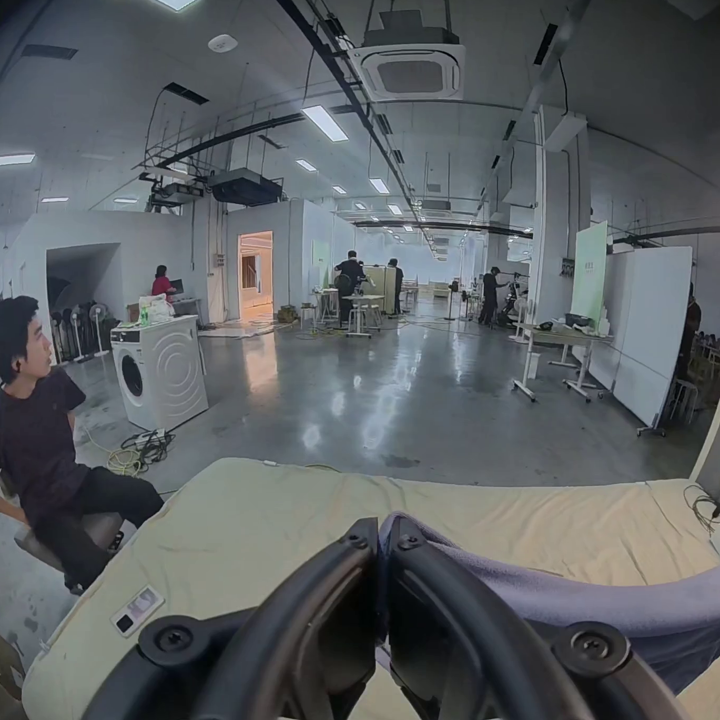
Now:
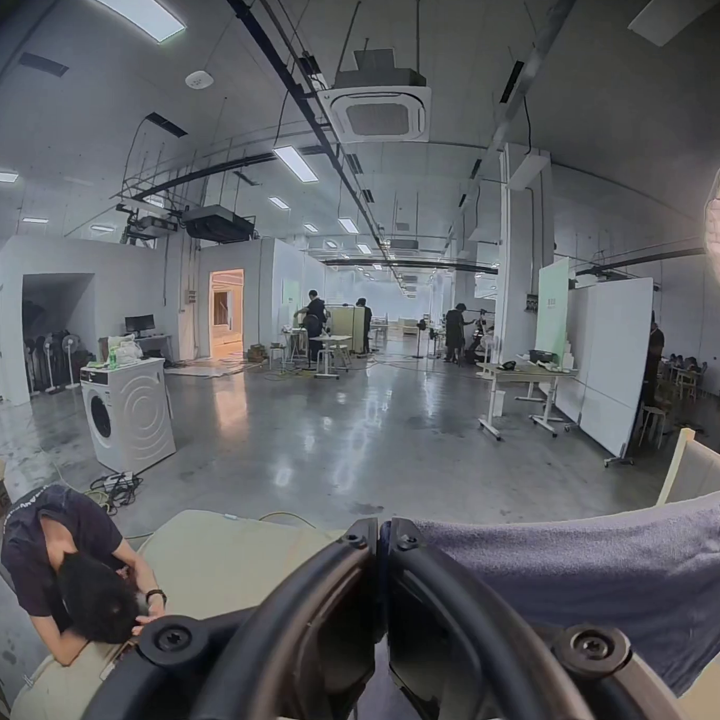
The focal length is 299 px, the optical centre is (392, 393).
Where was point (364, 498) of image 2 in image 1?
[398, 452]
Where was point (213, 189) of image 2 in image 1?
[238, 153]
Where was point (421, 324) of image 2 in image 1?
[453, 286]
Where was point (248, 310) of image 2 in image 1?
[277, 272]
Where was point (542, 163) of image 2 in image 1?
[578, 126]
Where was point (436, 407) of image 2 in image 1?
[469, 367]
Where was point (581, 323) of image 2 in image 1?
[617, 289]
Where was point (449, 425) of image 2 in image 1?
[483, 385]
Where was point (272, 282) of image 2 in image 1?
[302, 243]
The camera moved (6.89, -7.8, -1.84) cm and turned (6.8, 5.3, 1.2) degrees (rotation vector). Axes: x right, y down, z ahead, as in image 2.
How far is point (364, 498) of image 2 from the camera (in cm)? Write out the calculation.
Match in image 1: (398, 452)
Lens distortion: small
With the camera's turn undone = (398, 452) rotated by (-6.8, -5.3, -1.2) degrees = (372, 490)
Disparity in x = 372 − 364 = 8 px, too small to triangulate
Estimated depth ≈ 192.4 cm
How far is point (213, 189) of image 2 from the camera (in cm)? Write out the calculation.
Match in image 1: (238, 153)
Lens distortion: too large to triangulate
Estimated depth ≈ 495.9 cm
